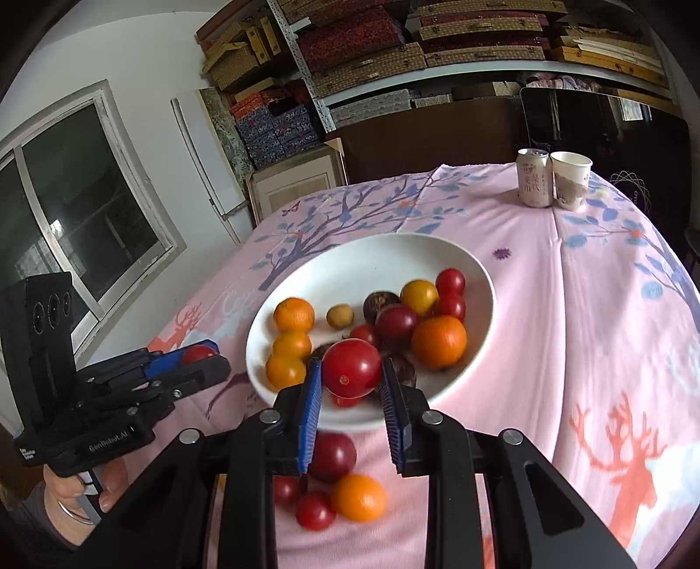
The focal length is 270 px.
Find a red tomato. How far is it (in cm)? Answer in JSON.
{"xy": [351, 364], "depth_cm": 11.4}
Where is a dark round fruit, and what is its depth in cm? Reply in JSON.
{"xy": [380, 299], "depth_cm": 26.5}
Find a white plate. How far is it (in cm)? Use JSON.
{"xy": [361, 267], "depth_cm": 35.2}
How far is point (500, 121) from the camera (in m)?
0.803
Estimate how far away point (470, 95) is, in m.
0.866
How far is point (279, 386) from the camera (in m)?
0.219
